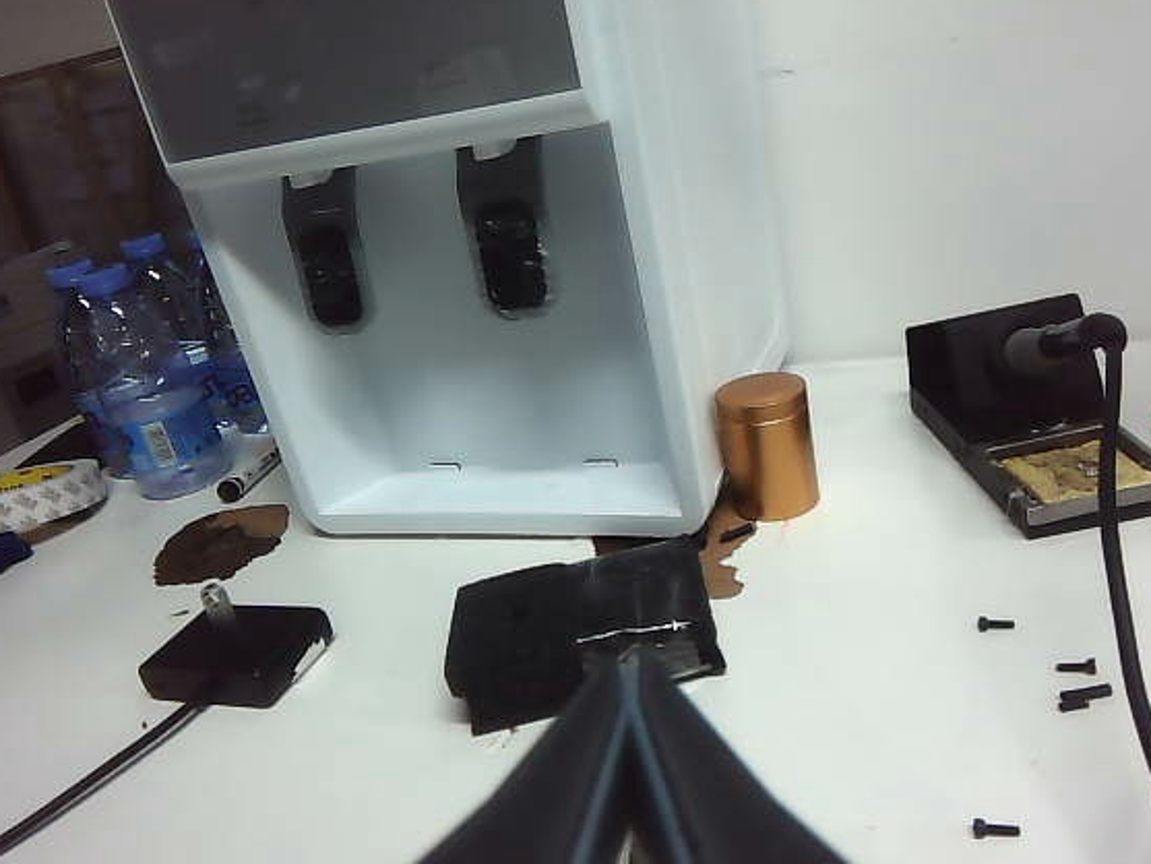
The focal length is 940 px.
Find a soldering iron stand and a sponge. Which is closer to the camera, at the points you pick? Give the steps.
Soldering iron stand: at (1044, 424), depth: about 46.2 cm
Sponge: at (583, 631), depth: about 36.9 cm
Compare the depths: 36.9 < 46.2
Closer to the camera: sponge
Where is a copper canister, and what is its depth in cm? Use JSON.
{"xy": [765, 447], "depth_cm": 45.6}
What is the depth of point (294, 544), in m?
0.551
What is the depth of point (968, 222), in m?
0.586
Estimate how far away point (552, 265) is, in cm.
44.7
